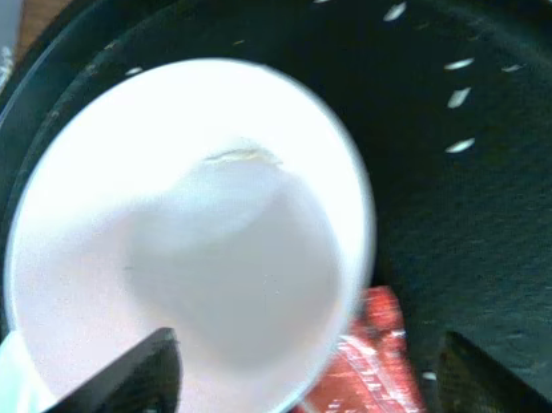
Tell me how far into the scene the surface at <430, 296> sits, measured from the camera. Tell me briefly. Approximately 156 mm.
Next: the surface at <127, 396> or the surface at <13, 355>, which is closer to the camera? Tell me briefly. The surface at <127, 396>, by the look of it.
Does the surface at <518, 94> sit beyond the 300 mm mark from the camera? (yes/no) no
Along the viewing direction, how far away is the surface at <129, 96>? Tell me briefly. Depth: 153 mm.
